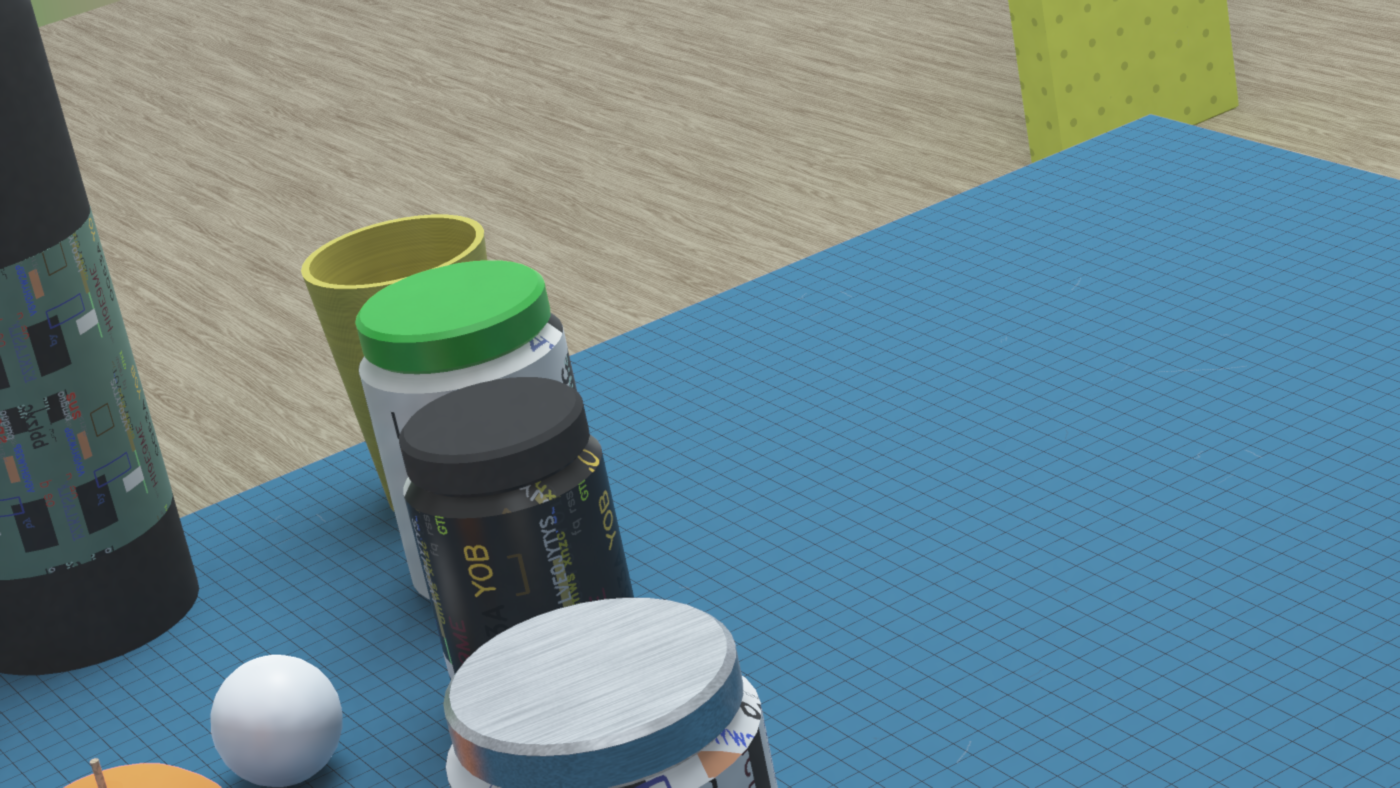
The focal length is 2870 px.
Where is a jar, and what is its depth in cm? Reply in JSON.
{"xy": [509, 509], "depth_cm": 89.7}
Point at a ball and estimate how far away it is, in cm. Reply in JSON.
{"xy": [276, 721], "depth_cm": 91.7}
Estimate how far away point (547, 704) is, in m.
0.72
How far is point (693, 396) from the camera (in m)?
1.17
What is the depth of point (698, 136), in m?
4.24
